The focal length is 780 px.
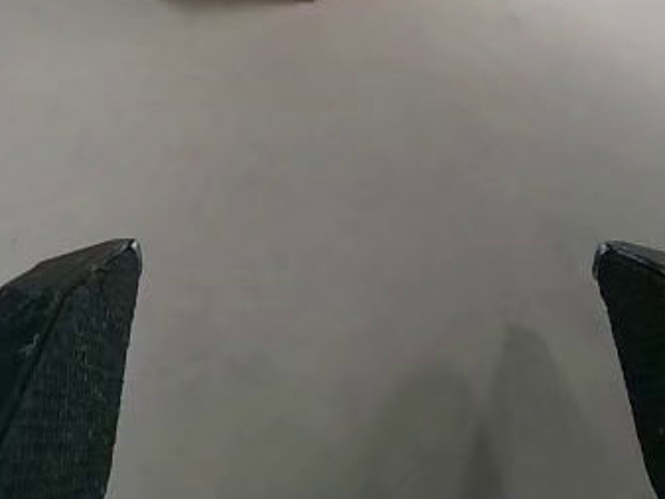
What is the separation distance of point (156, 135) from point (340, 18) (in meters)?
0.04

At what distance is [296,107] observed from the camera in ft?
0.43

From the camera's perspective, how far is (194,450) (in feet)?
0.31

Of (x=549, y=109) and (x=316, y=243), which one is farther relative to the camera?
(x=549, y=109)

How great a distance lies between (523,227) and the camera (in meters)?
0.12

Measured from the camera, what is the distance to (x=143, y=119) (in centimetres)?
12.7

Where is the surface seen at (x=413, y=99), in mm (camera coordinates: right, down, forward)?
(14, -26, 136)

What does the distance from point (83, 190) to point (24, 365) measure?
54 mm

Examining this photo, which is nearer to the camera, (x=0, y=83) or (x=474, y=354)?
(x=474, y=354)

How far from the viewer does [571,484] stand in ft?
0.32

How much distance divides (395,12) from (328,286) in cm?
6.4

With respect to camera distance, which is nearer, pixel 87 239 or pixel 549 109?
pixel 87 239

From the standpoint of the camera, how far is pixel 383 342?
107 mm

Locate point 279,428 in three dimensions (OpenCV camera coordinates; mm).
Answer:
(-7, 22, 99)

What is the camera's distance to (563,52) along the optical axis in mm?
147

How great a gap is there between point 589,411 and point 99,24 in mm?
104

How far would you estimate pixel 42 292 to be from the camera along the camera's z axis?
7.9 centimetres

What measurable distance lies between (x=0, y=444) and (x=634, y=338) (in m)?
0.07

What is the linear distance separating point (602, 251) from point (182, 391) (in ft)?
0.20

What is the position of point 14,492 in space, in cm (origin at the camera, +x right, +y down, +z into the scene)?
(-2.6, 2.0, 6.3)

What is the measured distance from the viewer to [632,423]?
0.335ft
